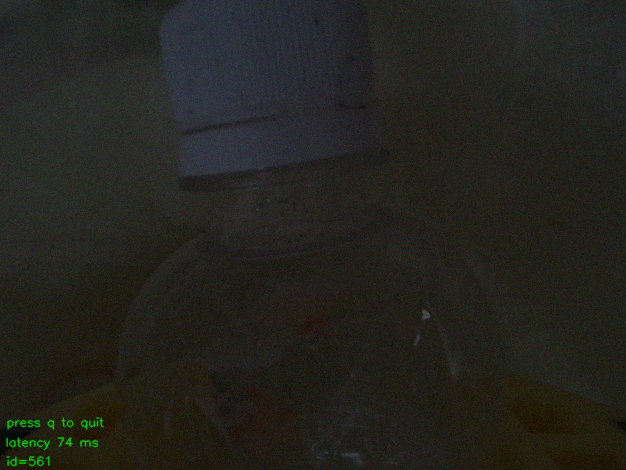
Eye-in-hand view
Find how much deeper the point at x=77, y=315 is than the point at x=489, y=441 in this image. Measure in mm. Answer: 154
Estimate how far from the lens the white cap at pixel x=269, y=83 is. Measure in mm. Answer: 57
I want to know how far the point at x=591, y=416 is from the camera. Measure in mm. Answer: 65
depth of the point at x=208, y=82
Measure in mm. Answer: 57
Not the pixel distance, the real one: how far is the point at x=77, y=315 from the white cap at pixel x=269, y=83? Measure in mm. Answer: 218
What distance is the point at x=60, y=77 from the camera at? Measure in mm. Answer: 129
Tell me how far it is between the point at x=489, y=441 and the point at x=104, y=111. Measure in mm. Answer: 162
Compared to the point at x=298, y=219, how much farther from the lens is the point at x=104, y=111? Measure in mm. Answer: 81
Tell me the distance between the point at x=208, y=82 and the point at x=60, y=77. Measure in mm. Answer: 104
